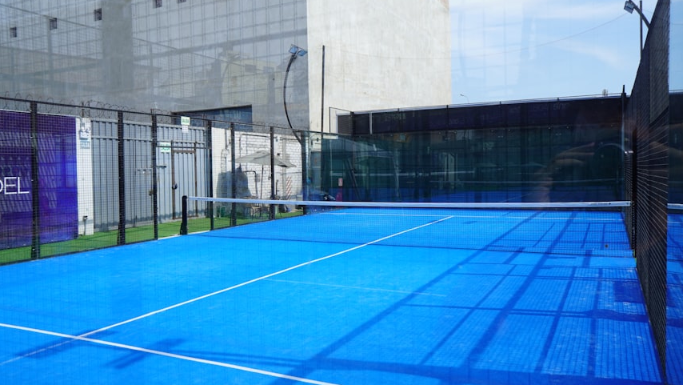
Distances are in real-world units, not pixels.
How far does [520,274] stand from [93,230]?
32.5ft

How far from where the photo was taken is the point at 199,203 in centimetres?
1697

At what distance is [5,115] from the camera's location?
10.8 m

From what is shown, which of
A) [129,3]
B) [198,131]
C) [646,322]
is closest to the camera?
[646,322]

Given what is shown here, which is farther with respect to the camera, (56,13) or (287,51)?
(56,13)

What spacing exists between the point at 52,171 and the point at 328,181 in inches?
400

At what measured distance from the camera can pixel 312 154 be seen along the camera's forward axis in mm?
19056

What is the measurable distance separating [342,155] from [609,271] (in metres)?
13.2

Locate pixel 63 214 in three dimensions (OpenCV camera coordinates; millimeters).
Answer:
(-6104, 474, 12103)

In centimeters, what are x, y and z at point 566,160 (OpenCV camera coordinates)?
(778, -111, 1932)

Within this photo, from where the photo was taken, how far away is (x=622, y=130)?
16355 mm

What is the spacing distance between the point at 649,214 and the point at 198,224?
39.4ft

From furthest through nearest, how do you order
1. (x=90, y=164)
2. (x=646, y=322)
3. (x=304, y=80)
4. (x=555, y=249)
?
(x=304, y=80)
(x=90, y=164)
(x=555, y=249)
(x=646, y=322)

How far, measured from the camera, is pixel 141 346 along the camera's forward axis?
16.4 ft

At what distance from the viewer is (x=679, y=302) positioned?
3484mm

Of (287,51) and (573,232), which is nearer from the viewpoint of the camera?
(573,232)

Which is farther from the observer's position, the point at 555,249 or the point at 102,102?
the point at 102,102

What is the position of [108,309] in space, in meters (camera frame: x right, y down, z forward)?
(-2.69, 1.34, 6.37)

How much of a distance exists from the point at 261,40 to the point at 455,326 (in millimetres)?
18300

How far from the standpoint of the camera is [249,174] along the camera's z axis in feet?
57.3

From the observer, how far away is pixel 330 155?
2013cm

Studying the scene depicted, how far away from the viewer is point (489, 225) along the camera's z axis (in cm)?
1510

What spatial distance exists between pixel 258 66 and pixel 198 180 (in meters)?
6.91
